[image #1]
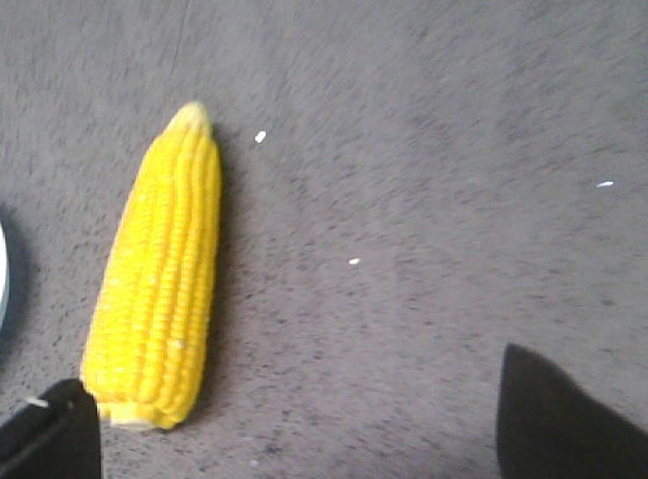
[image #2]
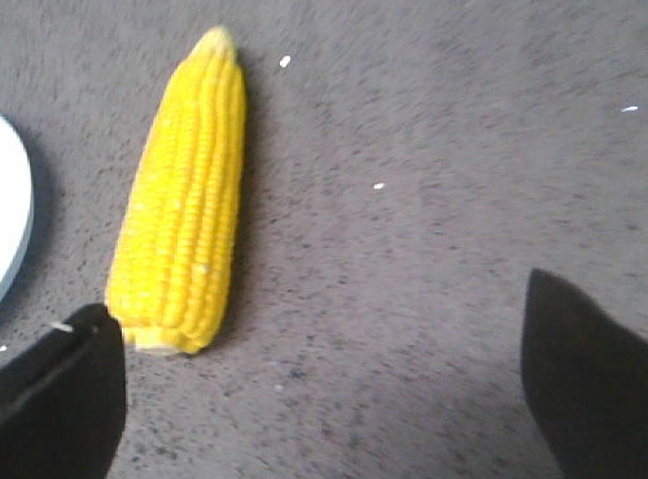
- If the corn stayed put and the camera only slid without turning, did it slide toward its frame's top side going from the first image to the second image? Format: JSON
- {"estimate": "no"}
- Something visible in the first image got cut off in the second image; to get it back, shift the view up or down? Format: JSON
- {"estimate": "up"}
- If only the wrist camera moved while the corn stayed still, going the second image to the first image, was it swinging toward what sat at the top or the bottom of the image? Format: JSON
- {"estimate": "the top"}
